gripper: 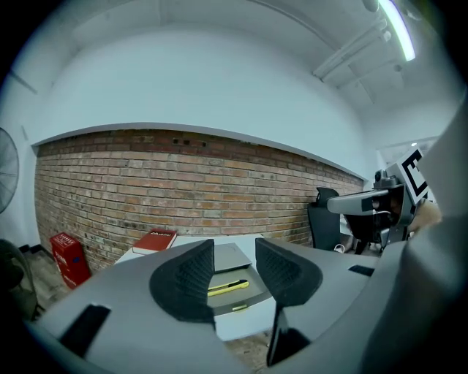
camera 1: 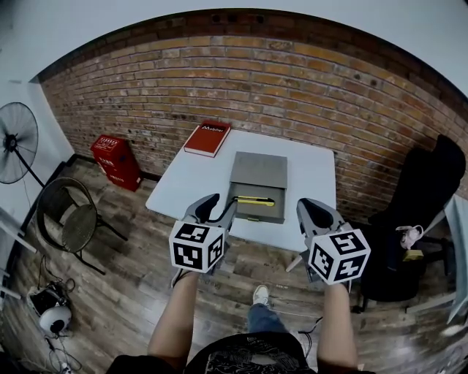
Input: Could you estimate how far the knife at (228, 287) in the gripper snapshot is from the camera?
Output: Somewhere near 28.8 centimeters.
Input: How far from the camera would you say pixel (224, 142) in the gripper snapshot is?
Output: Somewhere near 72.2 centimeters.
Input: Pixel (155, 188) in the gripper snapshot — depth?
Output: Roughly 60.2 centimeters from the viewpoint.
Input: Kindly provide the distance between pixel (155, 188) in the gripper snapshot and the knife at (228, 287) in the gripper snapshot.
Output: The distance is about 65.1 centimeters.
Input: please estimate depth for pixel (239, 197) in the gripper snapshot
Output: Roughly 75.4 centimeters.
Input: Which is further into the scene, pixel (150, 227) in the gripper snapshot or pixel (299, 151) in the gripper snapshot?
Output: Pixel (299, 151) in the gripper snapshot, it's more distant.
